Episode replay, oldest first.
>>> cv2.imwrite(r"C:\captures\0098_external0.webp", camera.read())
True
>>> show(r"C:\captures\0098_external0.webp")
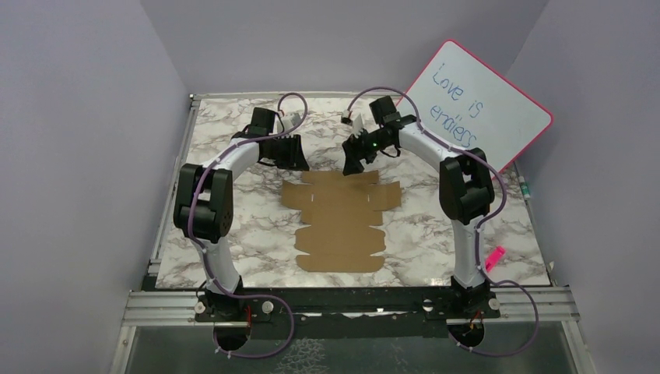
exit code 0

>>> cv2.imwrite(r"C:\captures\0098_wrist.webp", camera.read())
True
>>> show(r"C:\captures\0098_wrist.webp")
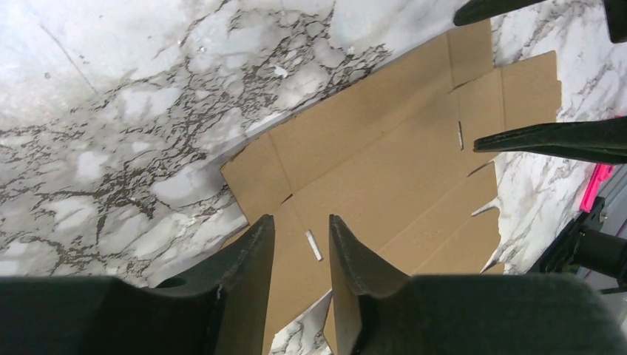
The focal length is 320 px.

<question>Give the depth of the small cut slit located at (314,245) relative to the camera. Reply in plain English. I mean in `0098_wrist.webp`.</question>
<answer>Looking through the camera, the small cut slit located at (314,245) is about 9 inches away.</answer>
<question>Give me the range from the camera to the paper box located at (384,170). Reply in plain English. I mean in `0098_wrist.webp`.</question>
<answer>The camera depth at the paper box located at (384,170) is 10 inches.</answer>
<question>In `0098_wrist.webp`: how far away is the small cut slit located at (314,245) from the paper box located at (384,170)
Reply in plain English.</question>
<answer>Taking depth into account, the paper box located at (384,170) and the small cut slit located at (314,245) are 3 inches apart.</answer>
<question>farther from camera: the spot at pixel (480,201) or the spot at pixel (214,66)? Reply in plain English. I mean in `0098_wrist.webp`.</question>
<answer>Of the spot at pixel (480,201) and the spot at pixel (214,66), the more distant from the viewpoint is the spot at pixel (480,201).</answer>
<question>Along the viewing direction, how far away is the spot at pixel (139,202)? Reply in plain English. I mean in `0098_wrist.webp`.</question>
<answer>From the lens, the spot at pixel (139,202) is about 7 inches away.</answer>
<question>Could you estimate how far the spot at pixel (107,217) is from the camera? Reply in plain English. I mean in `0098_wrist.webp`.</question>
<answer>Relative to the camera, the spot at pixel (107,217) sits at a depth of 6 inches.</answer>
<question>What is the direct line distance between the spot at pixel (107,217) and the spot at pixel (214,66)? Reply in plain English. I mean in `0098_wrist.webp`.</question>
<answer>Measured point to point, the spot at pixel (107,217) and the spot at pixel (214,66) are 4 inches apart.</answer>
